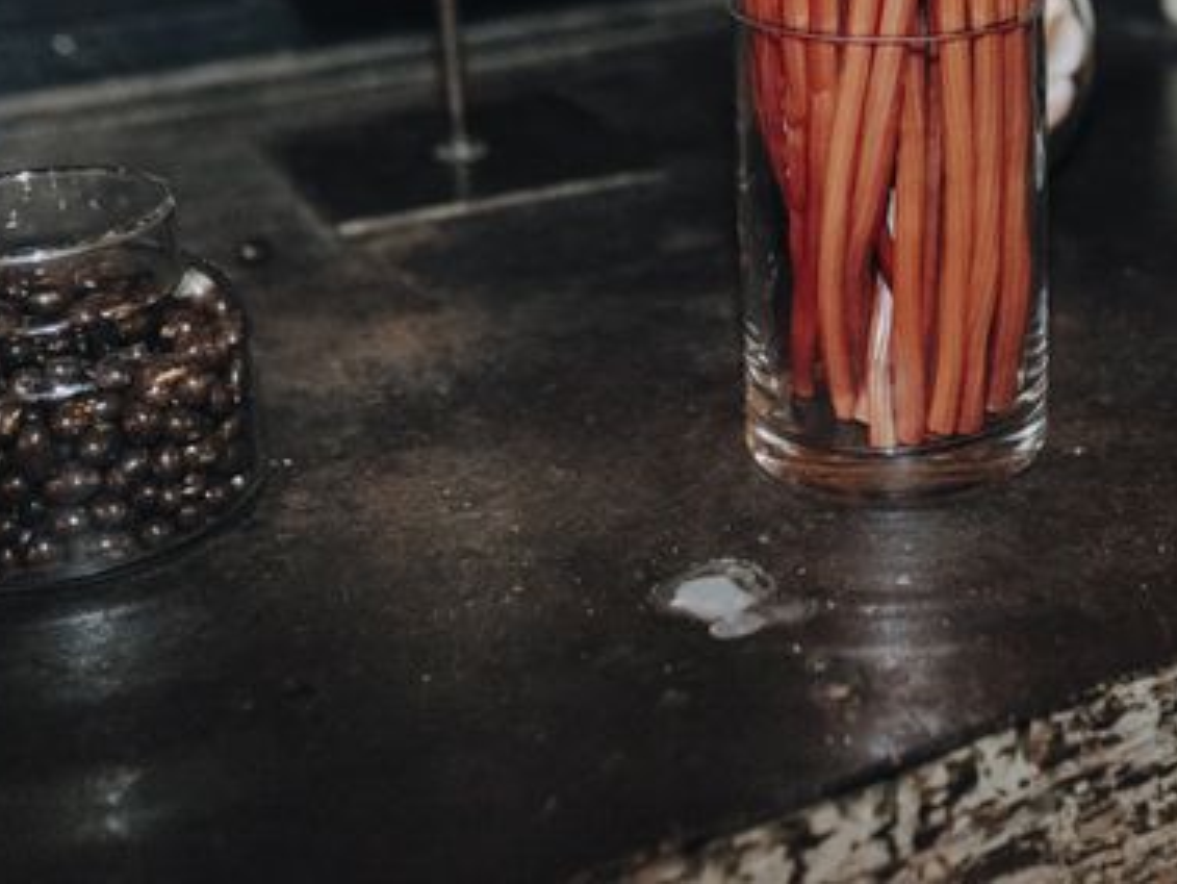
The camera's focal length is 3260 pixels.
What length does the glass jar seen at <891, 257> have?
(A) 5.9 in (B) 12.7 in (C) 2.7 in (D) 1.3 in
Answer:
(A) 5.9 in
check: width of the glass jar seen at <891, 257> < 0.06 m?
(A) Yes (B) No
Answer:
(B) No
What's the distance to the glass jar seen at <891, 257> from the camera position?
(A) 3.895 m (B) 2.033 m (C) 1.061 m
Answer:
(C) 1.061 m
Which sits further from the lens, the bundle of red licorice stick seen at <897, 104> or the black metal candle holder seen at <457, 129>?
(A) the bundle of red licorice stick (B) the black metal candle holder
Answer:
(B) the black metal candle holder
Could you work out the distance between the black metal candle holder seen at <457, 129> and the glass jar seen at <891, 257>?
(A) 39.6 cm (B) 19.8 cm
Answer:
(A) 39.6 cm
